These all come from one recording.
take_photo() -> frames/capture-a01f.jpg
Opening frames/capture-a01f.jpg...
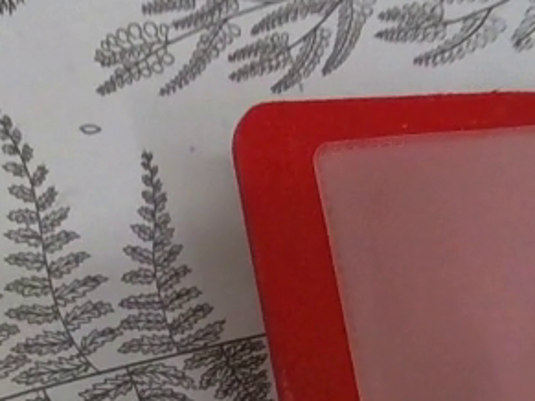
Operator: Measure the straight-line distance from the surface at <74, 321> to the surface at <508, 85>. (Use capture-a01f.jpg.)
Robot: roughly 8.5cm
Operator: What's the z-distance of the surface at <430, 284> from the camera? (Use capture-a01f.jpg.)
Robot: Roughly 11.7cm.
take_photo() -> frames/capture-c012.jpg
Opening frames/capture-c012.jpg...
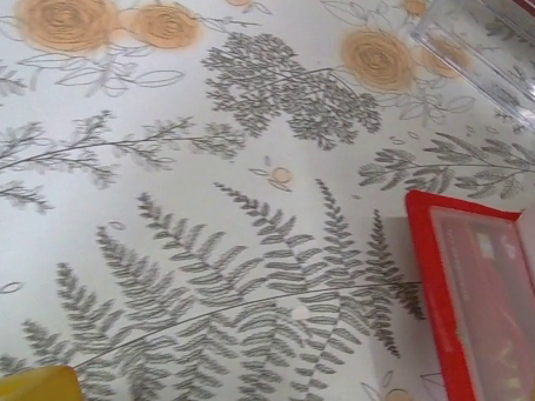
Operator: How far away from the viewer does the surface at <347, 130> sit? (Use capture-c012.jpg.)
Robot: Looks like 21.2cm.
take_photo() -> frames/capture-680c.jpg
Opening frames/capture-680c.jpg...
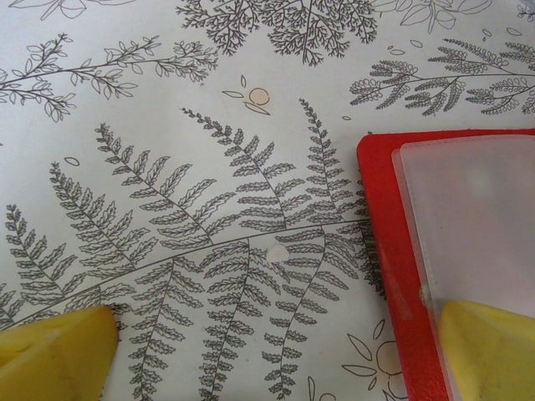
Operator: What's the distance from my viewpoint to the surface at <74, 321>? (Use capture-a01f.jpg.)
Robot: Close to 10.9cm.
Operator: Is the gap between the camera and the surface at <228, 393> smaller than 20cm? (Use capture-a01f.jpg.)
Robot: yes
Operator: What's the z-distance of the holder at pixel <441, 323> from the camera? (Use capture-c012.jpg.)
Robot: Looks like 15.1cm.
